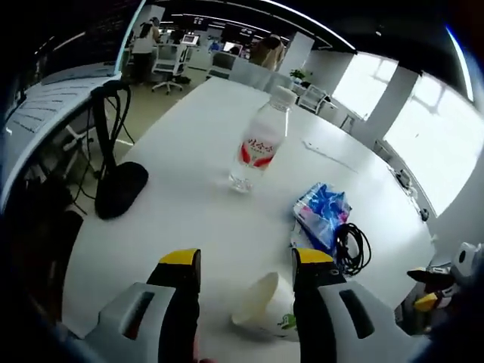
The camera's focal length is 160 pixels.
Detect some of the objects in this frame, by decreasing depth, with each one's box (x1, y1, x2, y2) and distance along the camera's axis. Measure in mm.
green potted plant: [290, 69, 306, 84]; 2881 mm
white office chair: [297, 85, 327, 114]; 2855 mm
white office chair: [340, 114, 355, 135]; 2642 mm
white office chair: [206, 51, 237, 79]; 1992 mm
white office chair: [151, 44, 188, 95]; 1785 mm
white office chair: [264, 72, 293, 94]; 950 mm
white office chair: [228, 57, 274, 91]; 922 mm
black coiled cable: [336, 223, 371, 276]; 217 mm
clear plastic water bottle: [229, 86, 297, 192]; 190 mm

